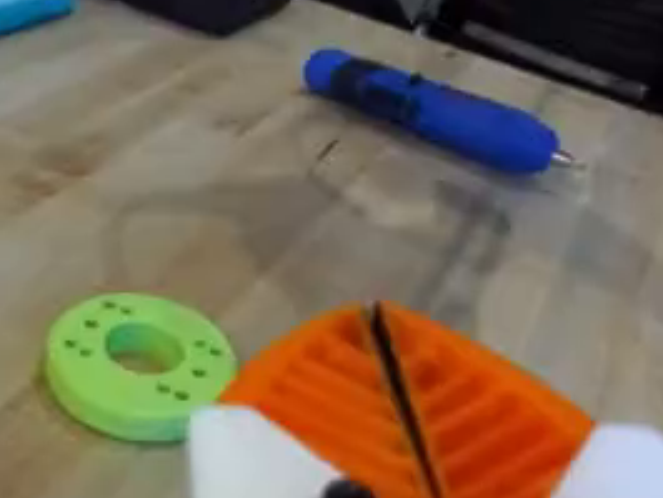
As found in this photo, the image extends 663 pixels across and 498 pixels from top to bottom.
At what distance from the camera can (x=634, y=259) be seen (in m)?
0.68

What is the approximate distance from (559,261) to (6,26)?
0.46 meters

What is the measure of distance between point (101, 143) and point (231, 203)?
105 mm

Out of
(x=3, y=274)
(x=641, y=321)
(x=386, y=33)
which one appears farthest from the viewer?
(x=386, y=33)

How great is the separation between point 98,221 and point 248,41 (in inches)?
14.75

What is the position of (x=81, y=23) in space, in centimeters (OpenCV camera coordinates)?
(-22.0, -20.0, 79.2)

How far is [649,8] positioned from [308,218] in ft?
4.56

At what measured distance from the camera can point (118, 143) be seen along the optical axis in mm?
621

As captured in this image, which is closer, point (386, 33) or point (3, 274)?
point (3, 274)

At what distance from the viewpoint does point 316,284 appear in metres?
0.54

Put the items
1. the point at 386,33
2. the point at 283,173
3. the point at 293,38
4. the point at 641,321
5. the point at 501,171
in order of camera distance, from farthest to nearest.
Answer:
the point at 386,33 → the point at 293,38 → the point at 501,171 → the point at 283,173 → the point at 641,321

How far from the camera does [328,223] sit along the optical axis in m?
0.60

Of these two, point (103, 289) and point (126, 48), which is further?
point (126, 48)

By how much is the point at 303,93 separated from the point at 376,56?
5.97 inches

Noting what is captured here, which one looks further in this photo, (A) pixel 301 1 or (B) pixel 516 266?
(A) pixel 301 1

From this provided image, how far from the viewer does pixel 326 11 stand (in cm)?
99.5

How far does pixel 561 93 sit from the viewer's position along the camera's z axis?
0.94 meters

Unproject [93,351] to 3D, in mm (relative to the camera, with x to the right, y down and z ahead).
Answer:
(-107, 46, 400)

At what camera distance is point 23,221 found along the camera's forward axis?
50.8 centimetres

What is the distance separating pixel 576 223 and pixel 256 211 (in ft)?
0.80

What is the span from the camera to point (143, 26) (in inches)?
32.43

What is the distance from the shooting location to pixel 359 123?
2.469ft

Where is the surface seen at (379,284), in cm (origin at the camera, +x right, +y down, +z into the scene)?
(2.7, 2.1, 55.6)
